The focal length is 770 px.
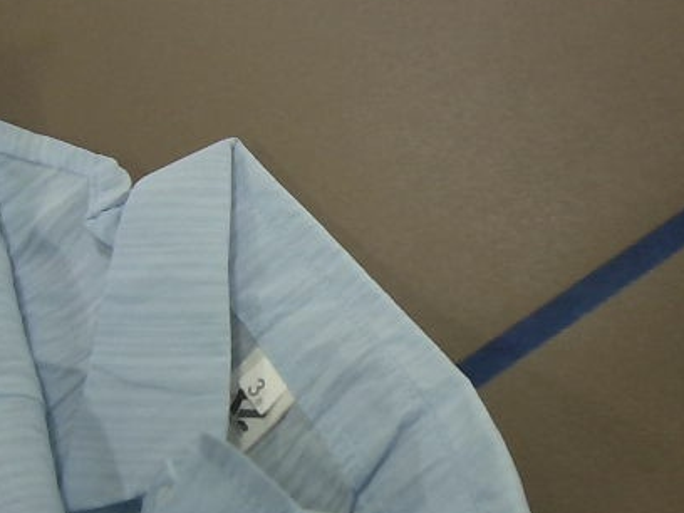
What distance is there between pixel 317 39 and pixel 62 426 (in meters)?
0.168

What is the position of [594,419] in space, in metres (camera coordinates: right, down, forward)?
(0.068, 0.044, 0.205)

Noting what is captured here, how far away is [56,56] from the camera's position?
0.347 metres

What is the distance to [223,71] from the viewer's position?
312 mm

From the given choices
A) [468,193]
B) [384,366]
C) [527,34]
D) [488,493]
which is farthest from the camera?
[527,34]

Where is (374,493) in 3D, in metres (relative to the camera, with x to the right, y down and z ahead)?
(0.008, 0.061, 0.199)

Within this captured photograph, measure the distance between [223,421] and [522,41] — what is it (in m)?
0.166

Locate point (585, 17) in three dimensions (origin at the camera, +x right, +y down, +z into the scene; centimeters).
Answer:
(8.6, -8.5, 27.1)

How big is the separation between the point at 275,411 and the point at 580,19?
0.172 meters

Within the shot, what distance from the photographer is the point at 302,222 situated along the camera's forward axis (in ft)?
0.839

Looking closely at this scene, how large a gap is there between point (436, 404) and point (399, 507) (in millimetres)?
28

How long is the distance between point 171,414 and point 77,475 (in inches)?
1.32

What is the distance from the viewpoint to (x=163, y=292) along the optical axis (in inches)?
10.13

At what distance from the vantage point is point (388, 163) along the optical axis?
0.267m

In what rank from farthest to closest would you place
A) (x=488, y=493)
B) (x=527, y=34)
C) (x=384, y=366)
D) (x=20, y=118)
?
(x=20, y=118), (x=527, y=34), (x=384, y=366), (x=488, y=493)

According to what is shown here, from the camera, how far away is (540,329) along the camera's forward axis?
222mm

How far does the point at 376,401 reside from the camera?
0.695 feet

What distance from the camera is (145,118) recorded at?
313 millimetres

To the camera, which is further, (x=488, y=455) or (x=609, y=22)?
(x=609, y=22)

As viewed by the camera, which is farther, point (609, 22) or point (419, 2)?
point (419, 2)

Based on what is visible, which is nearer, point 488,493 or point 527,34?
point 488,493

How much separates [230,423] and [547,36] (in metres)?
0.171

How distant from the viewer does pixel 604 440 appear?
20.2 cm
